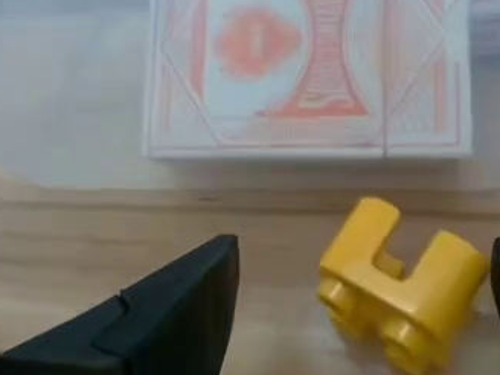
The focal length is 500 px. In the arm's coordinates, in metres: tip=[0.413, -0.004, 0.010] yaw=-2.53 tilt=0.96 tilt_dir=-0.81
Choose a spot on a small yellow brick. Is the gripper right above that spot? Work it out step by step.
Small yellow brick: at (400, 282)
Where the gripper would land: (368, 255)
Offset right in the image: about 0.007 m
Offset up in the image: about -0.010 m
Image right, in the arm's axes = (cos(yaw), sin(yaw)) = (cos(-2.53), sin(-2.53)) = (-0.819, -0.574)
Image up, in the arm's axes = (-sin(yaw), cos(yaw)) = (0.574, -0.819)
Move = offset right * image right + offset up * image up = 0.007 * (-0.819, -0.574) + (-0.010) * (0.574, -0.819) = (-0.011, 0.004) m
Target = tip + move = (0.413, -0.004) + (-0.011, 0.004) = (0.402, 0.000) m
Distance to move = sqrt((-0.011)^2 + 0.004^2) = 0.012 m
Lined up (within 0.02 m)? 0.012 < 0.02, so yes
